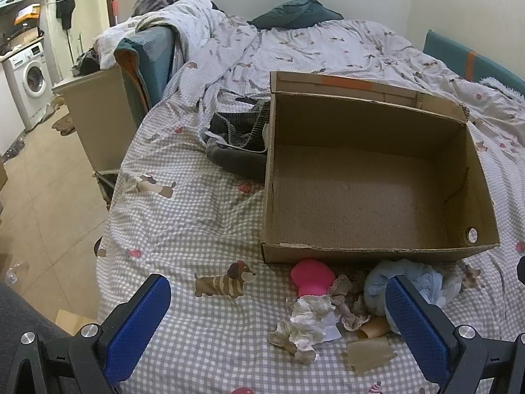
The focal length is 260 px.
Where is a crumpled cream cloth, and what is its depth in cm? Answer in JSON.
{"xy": [306, 324], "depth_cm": 19.4}
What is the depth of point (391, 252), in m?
0.224
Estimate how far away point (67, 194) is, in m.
1.041
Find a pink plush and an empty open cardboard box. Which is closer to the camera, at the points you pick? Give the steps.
Pink plush: at (312, 278), depth ≈ 25.4 cm
Empty open cardboard box: at (369, 188), depth ≈ 35.4 cm
Comparison: 25.4 < 35.4
Closer to the camera: pink plush
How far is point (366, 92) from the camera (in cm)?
44.3
